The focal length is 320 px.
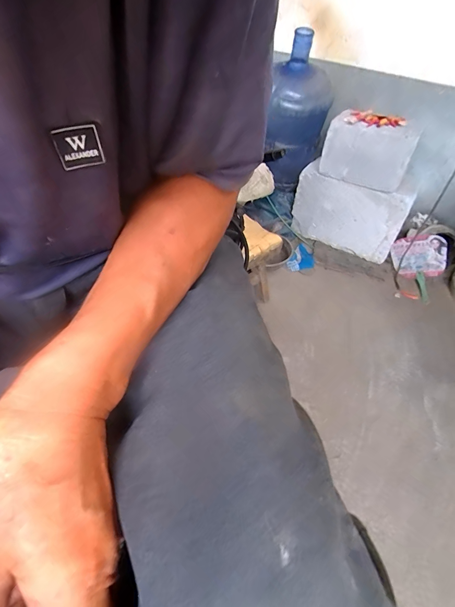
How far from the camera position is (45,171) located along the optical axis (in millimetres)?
159

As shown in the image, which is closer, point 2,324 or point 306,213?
point 2,324

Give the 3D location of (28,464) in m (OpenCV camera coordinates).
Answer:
(-0.085, 0.069, 0.136)

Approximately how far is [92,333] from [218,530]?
0.365 feet

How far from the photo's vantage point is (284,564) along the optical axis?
12.2 centimetres

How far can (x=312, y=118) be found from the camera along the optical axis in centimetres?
93.8

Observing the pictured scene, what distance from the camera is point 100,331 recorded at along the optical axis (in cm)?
17.2

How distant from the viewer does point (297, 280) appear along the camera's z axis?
99.6 centimetres

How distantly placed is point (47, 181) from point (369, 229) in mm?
1016

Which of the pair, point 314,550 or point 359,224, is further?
point 359,224

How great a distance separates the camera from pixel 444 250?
0.999 meters

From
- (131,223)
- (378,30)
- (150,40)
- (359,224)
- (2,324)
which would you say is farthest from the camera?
(359,224)

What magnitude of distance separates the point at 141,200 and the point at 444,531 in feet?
2.357

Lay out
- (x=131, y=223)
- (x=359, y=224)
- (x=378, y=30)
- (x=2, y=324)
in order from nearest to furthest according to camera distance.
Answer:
(x=131, y=223), (x=2, y=324), (x=378, y=30), (x=359, y=224)

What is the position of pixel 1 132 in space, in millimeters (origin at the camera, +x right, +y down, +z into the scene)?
(-95, -72, 133)

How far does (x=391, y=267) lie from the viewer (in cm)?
103.8

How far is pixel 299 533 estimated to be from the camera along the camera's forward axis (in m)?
0.129

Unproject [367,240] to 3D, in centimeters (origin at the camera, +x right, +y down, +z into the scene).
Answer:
(45.4, -20.5, 102.7)

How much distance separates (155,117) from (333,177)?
0.922 m

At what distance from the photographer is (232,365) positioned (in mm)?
185

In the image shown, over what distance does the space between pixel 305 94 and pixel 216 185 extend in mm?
881

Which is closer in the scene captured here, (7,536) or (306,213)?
(7,536)

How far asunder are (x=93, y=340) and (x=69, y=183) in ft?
0.284
